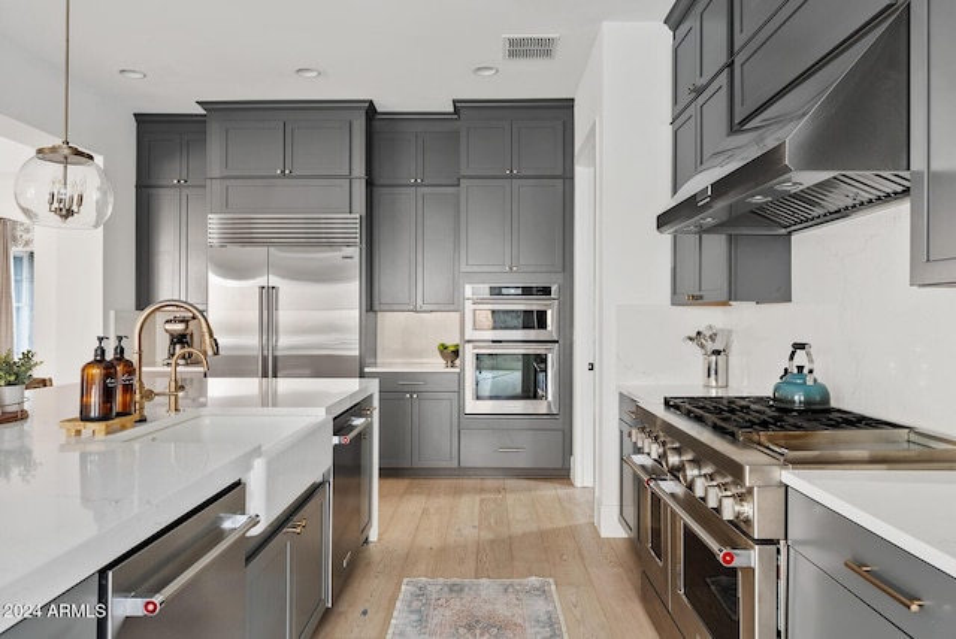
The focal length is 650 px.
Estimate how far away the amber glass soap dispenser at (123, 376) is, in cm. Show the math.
Endpoints: (121, 335), (127, 415)
Actual size ≈ 22.2 cm
Size in pixels = √((127 − 121)² + (415 − 335)²) = 80 px
Distance from the camera = focal length × actual size / size in pixels = 650 × 22.2 / 80 = 180.4 cm
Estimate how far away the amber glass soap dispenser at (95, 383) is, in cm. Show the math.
Endpoints: (99, 335), (97, 421)
Actual size ≈ 22.2 cm
Size in pixels = √((99 − 97)² + (421 − 335)²) = 86 px
Distance from the camera = focal length × actual size / size in pixels = 650 × 22.2 / 86 = 167.8 cm
